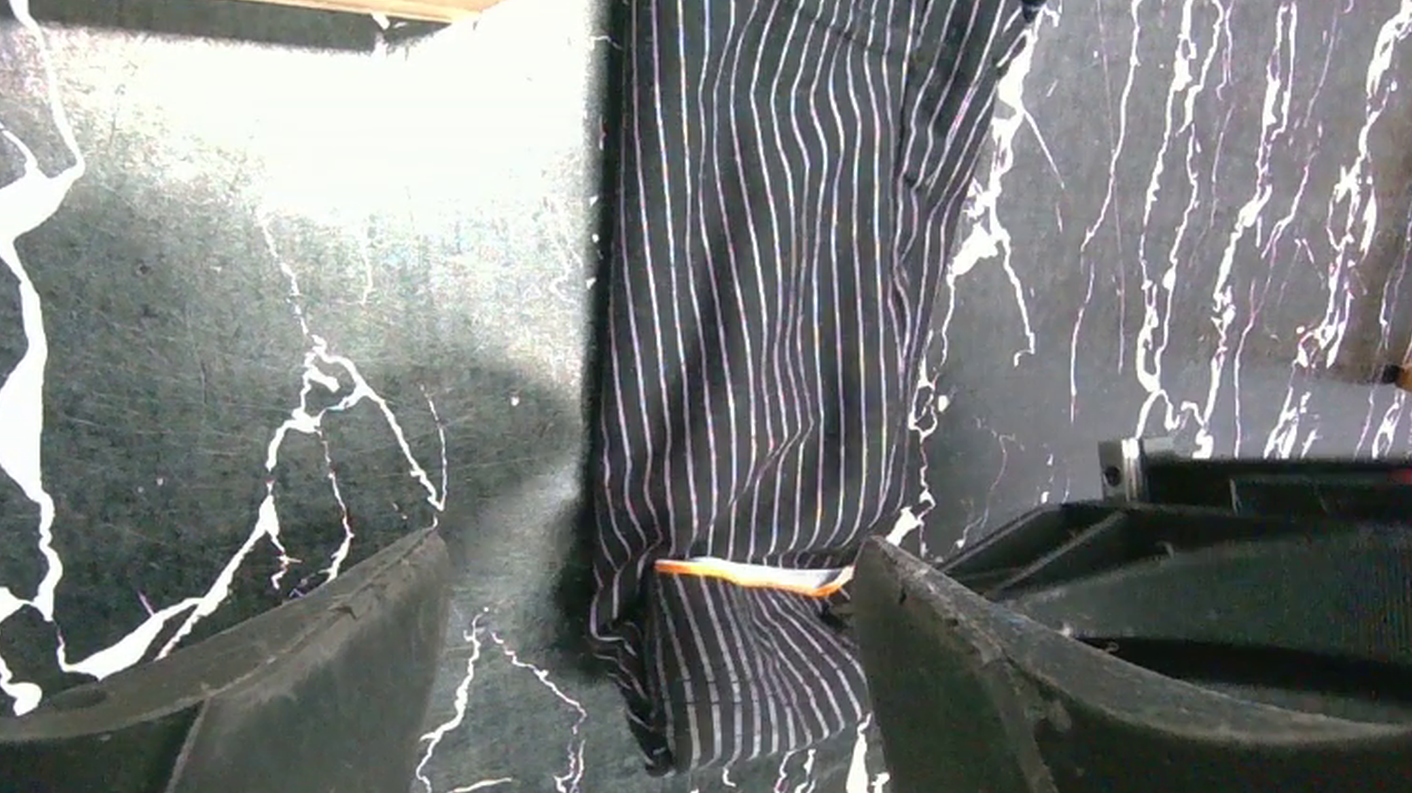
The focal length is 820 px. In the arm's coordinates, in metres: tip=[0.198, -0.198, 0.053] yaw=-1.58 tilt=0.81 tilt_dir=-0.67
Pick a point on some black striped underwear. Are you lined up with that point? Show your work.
Black striped underwear: at (807, 112)
Where the gripper would land if lowered vertically: (553, 495)
Gap right in the image ~ 0.065 m
Gap up in the image ~ 0.083 m
Image right, in the arm's axes = (cos(yaw), sin(yaw)) = (cos(-1.58), sin(-1.58)) = (-0.009, -1.000)
Image up, in the arm's axes = (-sin(yaw), cos(yaw)) = (1.000, -0.009)
Move = gap right * image right + gap up * image up = 0.065 * (-0.009, -1.000) + 0.083 * (1.000, -0.009) = (0.082, -0.066) m
Target = tip + move = (0.198, -0.198) + (0.082, -0.066) = (0.280, -0.264) m
Length of the move = sqrt(0.082**2 + (-0.066)**2) = 0.105 m
Lined up (within 0.02 m)? 0.105 >= 0.02, so no
